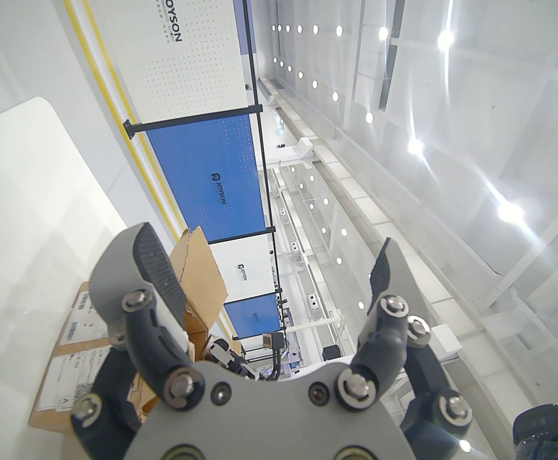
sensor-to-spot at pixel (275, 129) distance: 40.5 feet
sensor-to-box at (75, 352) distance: 1.1 feet
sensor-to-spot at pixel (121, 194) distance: 5.5 feet
